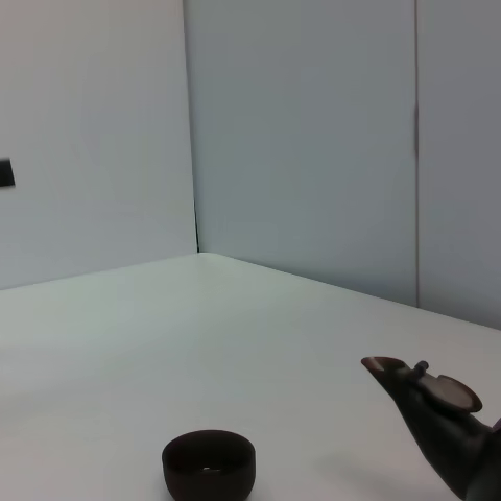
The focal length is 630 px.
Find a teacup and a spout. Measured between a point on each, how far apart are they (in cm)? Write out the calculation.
Teacup: pixel (210, 466), depth ~ 36.4 cm
Spout: pixel (421, 387), depth ~ 27.2 cm
Difference in the image plane ~ 10.7 cm
Depth difference = 36.4 - 27.2 = 9.2 cm
Distance = sqrt(difference in the image plane**2 + depth difference**2) = sqrt(10.7**2 + 9.2**2) = 14.1 cm
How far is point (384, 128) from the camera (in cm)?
66.6
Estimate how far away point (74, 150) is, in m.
0.858
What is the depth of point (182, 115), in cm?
93.7
